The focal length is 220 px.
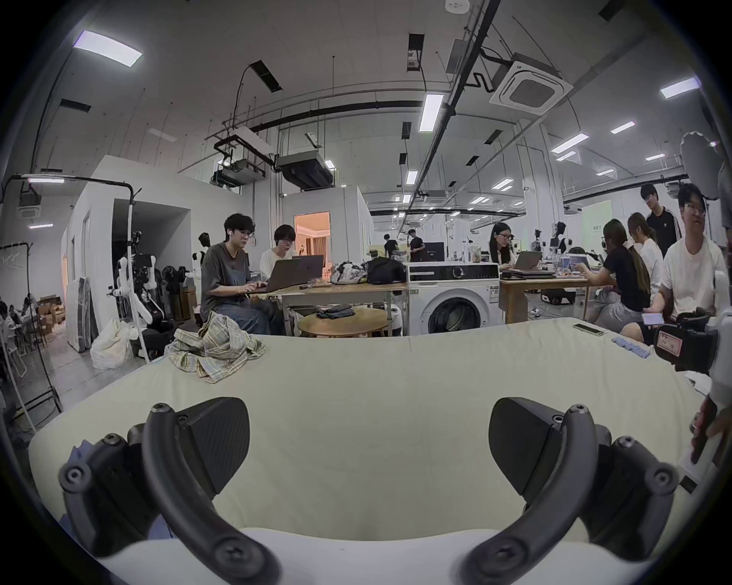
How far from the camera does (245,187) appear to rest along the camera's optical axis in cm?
511.4

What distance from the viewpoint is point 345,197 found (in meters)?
5.86

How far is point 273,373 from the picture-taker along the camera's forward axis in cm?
58.2

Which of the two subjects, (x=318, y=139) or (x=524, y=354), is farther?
(x=318, y=139)

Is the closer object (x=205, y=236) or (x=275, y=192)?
(x=205, y=236)

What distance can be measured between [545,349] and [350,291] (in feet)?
3.24

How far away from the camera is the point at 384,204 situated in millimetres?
7738

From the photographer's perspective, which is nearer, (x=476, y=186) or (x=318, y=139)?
(x=318, y=139)

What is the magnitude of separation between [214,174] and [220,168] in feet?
0.78

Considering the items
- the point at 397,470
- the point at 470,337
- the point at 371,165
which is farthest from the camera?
the point at 371,165

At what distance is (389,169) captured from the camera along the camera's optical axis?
7057mm

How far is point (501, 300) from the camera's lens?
1.24m

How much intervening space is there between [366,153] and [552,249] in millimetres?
6449

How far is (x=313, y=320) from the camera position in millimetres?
1726

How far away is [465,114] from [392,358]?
6992 millimetres

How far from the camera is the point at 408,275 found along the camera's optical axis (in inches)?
48.20

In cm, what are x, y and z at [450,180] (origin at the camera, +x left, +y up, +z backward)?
(-336.9, 451.1, -749.9)

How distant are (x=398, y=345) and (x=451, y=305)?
2.028ft

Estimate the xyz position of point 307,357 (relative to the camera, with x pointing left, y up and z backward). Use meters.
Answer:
(0.200, -0.221, -0.707)

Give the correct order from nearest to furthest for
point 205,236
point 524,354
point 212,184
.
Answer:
point 524,354, point 205,236, point 212,184

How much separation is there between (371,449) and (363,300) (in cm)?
112.7

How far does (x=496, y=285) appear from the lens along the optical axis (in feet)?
3.86

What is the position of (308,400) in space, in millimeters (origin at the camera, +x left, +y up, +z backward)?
(135, -251, -456)
